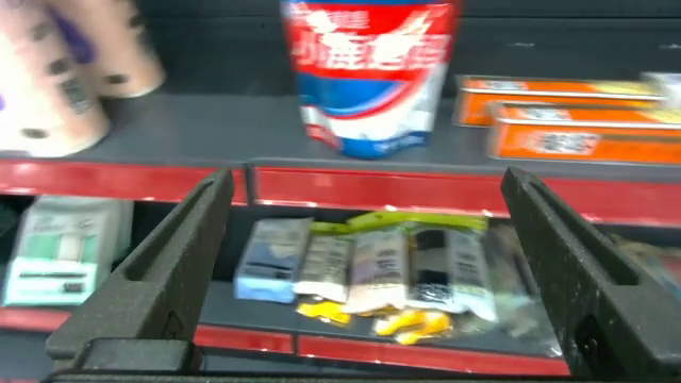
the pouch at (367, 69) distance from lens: 30.6 centimeters
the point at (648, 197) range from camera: 31.1 centimeters
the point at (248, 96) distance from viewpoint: 45.4 centimeters
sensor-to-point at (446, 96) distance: 43.4 centimeters
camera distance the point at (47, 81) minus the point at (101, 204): -39.3 centimeters
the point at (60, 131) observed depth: 36.1 centimeters
